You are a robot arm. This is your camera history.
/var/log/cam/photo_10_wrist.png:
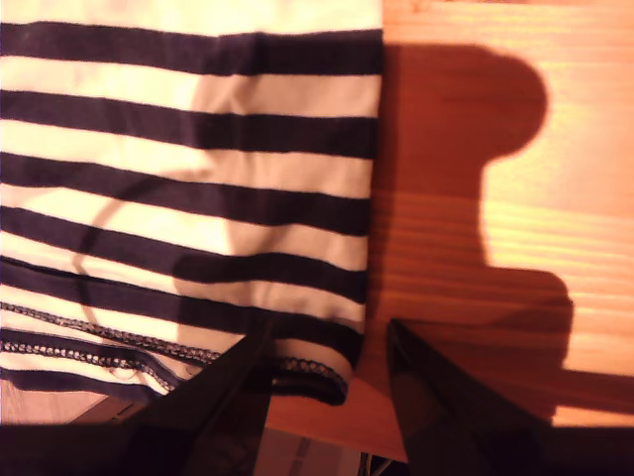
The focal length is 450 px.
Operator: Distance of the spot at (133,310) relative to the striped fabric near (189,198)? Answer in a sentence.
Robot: The striped fabric near (189,198) and the spot at (133,310) are 4.6 cm apart.
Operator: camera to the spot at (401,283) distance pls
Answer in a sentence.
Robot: The spot at (401,283) has a depth from the camera of 12.3 cm.
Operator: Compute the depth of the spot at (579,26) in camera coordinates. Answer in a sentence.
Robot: The spot at (579,26) appears at a camera distance of 9.6 cm.
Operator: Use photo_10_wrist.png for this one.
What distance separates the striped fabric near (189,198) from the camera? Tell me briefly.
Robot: The striped fabric near (189,198) sits 12.9 cm from the camera.
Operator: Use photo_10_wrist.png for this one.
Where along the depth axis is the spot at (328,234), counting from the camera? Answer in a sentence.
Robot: The distance from the camera to the spot at (328,234) is 12.2 cm.
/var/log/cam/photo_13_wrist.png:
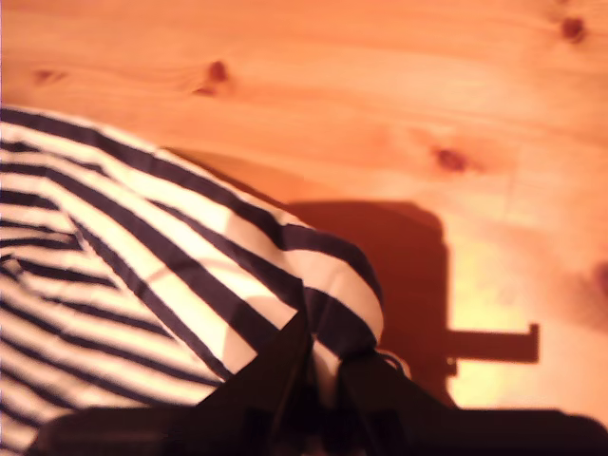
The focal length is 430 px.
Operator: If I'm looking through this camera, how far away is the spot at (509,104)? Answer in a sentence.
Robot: From where the picture was taken, the spot at (509,104) is about 24.7 cm away.
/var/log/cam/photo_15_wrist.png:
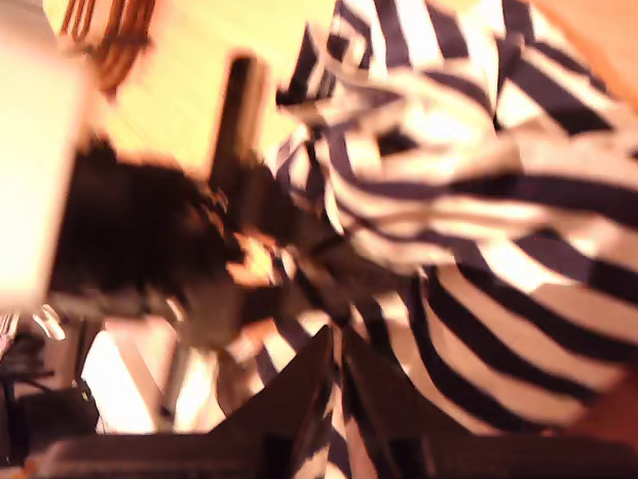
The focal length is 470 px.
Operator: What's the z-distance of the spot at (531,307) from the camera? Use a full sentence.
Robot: The distance between the camera and the spot at (531,307) comes out to 18.2 cm.
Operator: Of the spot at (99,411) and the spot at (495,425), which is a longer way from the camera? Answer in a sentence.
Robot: Between the spot at (99,411) and the spot at (495,425), the one lying at greater depth is the spot at (99,411).
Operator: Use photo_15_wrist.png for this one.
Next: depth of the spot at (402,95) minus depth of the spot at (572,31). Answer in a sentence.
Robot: Measured from the camera, the spot at (402,95) sits behind the spot at (572,31) by 4.8 cm.
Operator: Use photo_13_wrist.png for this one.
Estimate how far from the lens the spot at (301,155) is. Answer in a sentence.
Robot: Along the camera's viewing axis, the spot at (301,155) is 27.3 cm out.
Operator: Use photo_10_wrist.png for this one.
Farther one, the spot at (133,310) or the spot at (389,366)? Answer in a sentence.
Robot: Between the spot at (133,310) and the spot at (389,366), the more distant from the lens is the spot at (133,310).
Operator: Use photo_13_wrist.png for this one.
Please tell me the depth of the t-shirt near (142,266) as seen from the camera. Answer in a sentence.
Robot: Looking through the camera, the t-shirt near (142,266) is about 25.2 cm away.
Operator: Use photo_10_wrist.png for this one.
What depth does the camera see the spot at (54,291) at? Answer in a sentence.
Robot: The z-distance from the camera to the spot at (54,291) is 15.3 cm.
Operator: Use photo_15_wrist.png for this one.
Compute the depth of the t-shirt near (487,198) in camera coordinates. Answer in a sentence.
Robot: The distance from the camera to the t-shirt near (487,198) is 19.4 cm.
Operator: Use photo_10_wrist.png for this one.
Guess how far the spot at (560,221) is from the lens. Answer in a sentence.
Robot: The distance from the camera to the spot at (560,221) is 10.7 cm.
